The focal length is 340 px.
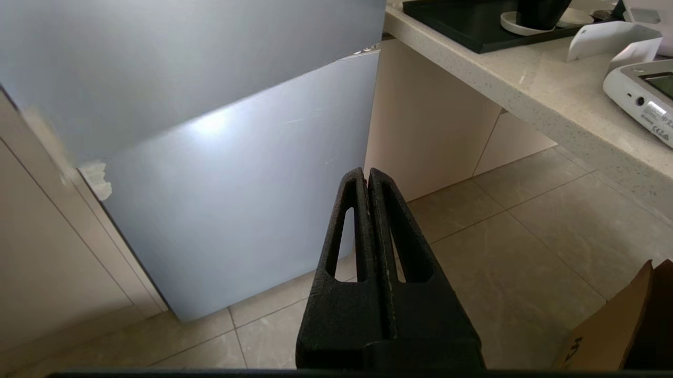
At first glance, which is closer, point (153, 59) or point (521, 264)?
point (153, 59)

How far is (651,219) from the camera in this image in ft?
4.84

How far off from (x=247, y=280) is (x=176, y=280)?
210 mm

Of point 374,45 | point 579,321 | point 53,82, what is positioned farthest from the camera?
point 579,321

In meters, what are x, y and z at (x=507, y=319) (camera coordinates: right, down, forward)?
(0.568, 0.439, 1.140)

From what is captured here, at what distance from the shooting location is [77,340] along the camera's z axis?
1009mm

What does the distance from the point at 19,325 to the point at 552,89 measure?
1.30 meters

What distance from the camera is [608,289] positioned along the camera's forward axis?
1240 millimetres

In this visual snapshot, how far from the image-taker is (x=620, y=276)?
127.8 centimetres

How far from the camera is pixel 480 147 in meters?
1.34

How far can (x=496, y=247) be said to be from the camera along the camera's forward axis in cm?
134.2

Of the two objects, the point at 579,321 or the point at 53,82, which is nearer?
the point at 53,82

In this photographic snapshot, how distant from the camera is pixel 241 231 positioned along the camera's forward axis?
0.89 metres

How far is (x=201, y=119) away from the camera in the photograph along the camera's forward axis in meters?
0.64

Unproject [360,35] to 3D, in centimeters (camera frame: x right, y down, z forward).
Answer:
(4.4, -31.0, 68.5)

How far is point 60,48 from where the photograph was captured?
476mm

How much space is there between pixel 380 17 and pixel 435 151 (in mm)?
630

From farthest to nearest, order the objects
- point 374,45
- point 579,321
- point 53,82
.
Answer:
point 579,321 > point 374,45 > point 53,82

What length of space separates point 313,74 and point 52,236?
0.67 m

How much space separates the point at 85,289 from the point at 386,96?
0.95m

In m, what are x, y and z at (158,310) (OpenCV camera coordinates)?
(-0.574, 0.384, 1.081)

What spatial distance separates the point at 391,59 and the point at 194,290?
2.714ft

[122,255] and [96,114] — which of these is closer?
[96,114]
